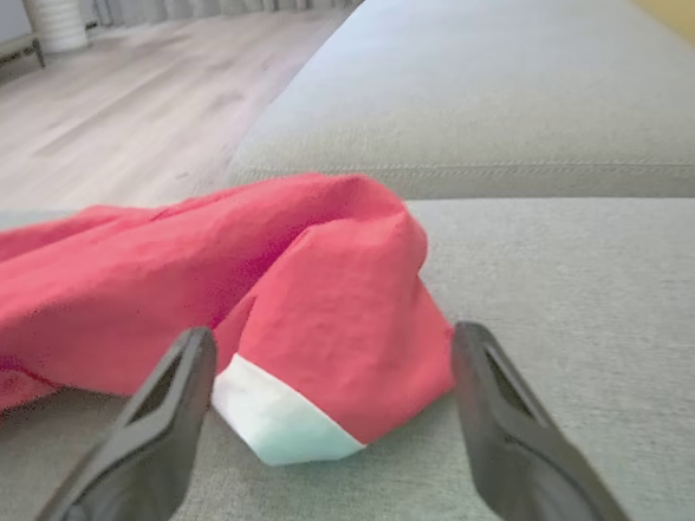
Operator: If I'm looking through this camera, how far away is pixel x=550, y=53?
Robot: It's roughly 69.4 centimeters from the lens.
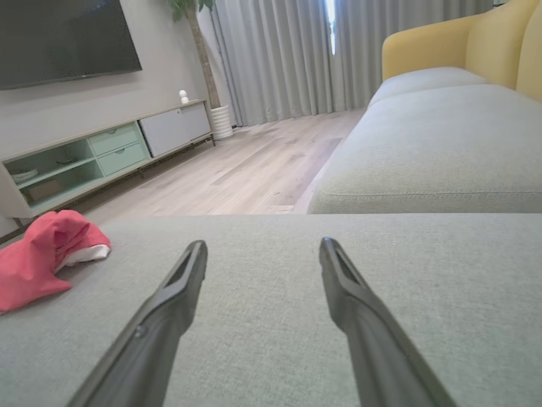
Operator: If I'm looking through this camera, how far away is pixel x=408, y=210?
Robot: It's roughly 48.4 centimeters from the lens.
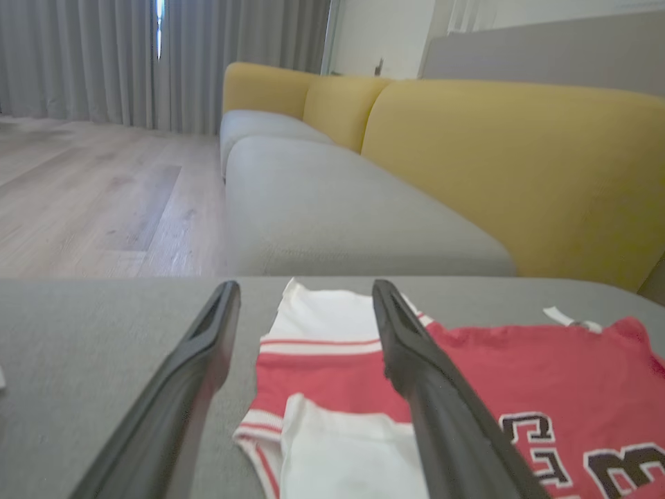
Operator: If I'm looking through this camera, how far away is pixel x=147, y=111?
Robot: It's roughly 302.5 centimeters from the lens.
